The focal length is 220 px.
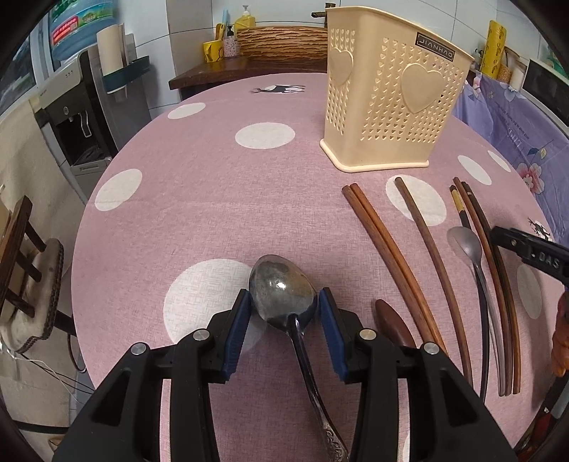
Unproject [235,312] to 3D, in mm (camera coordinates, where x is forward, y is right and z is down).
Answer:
(95, -23, 34)

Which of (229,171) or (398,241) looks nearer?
(398,241)

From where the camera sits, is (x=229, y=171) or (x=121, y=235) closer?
(x=121, y=235)

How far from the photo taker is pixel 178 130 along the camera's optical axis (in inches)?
10.13

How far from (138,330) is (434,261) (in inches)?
8.59

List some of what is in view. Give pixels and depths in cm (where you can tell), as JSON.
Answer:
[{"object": "water dispenser", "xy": [82, 107]}, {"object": "wicker basket", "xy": [281, 43]}, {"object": "cream utensil basket", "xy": [388, 100], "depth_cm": 13.6}, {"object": "pink dotted table", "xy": [199, 213], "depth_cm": 16.6}, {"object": "chair", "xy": [44, 296]}, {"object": "dark metal spoon", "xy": [281, 288], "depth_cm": 11.4}]

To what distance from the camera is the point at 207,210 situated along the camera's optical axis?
168 millimetres

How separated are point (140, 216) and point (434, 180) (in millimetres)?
306

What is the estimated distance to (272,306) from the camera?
0.111 metres

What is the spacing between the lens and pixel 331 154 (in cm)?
20.7

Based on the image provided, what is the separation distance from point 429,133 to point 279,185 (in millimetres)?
170

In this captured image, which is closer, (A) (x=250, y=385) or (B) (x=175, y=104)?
(A) (x=250, y=385)

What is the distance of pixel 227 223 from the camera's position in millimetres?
161

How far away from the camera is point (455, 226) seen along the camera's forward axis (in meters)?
0.154

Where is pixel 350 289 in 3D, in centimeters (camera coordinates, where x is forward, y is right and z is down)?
(13.1, 4.2, 3.2)

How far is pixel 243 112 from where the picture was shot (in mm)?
281

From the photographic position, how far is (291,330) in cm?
10.3

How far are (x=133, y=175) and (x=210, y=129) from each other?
4.57 inches
